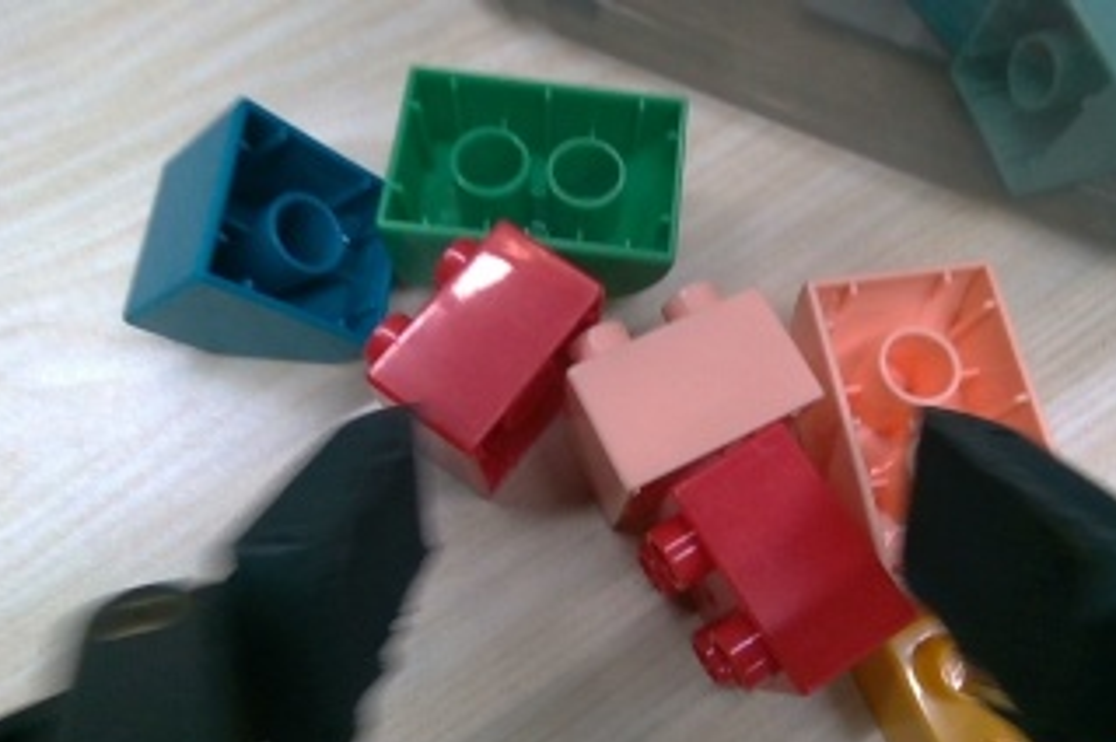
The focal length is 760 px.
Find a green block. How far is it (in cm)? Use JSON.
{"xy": [547, 155], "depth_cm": 13.7}
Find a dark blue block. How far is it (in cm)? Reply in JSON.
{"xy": [264, 260], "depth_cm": 12.1}
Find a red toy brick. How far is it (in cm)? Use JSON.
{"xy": [463, 358], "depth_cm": 10.8}
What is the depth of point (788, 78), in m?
0.143
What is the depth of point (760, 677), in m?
0.101
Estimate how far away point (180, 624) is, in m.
0.061
